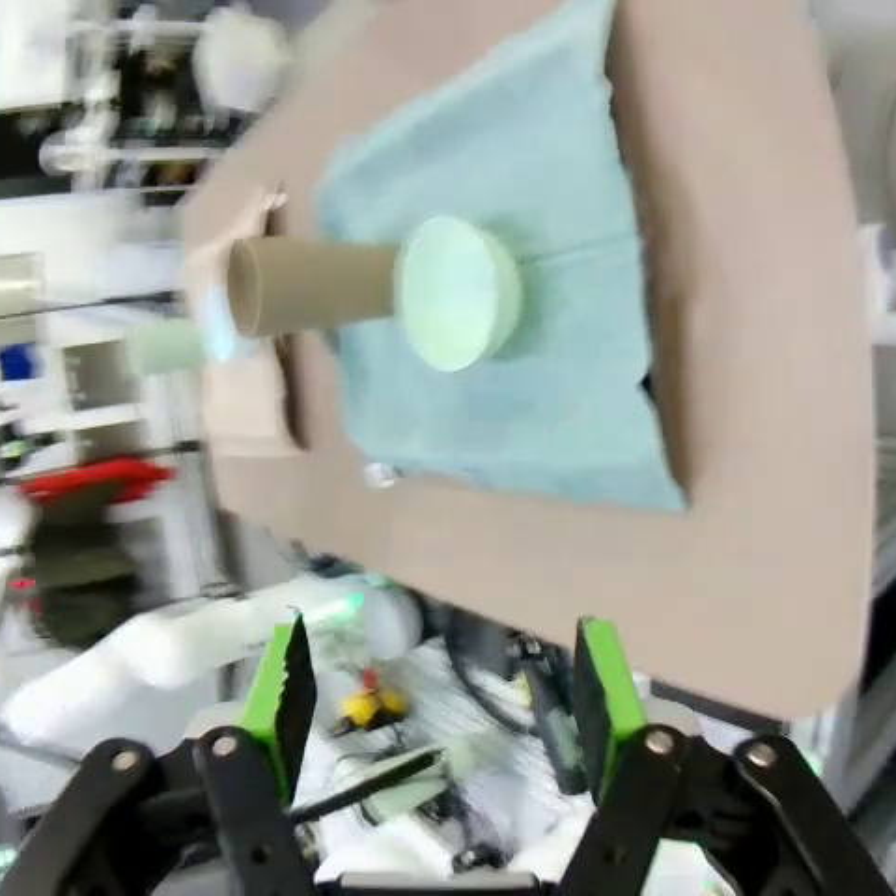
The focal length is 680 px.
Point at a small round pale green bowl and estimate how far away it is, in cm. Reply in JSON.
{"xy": [458, 288], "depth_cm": 48.7}
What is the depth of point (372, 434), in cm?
69.9
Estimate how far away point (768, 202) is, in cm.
32.7
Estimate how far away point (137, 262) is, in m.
4.05
